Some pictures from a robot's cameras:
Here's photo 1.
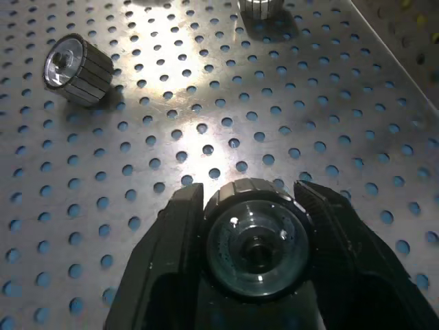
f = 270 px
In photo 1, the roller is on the left.
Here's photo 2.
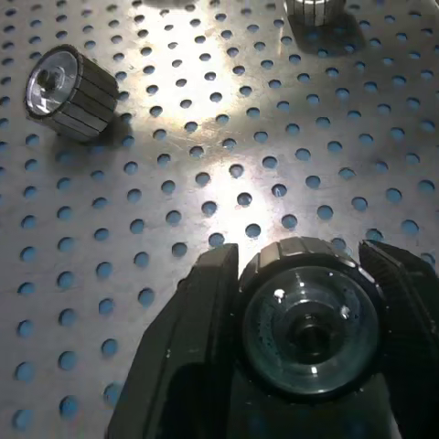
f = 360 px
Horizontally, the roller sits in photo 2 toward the left.
